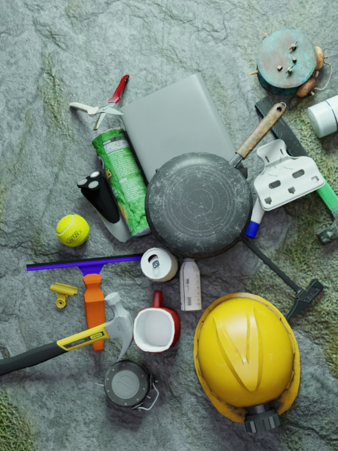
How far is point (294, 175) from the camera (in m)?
1.06
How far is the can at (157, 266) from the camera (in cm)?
111.4
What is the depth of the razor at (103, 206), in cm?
117.9
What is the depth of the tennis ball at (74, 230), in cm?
117.4
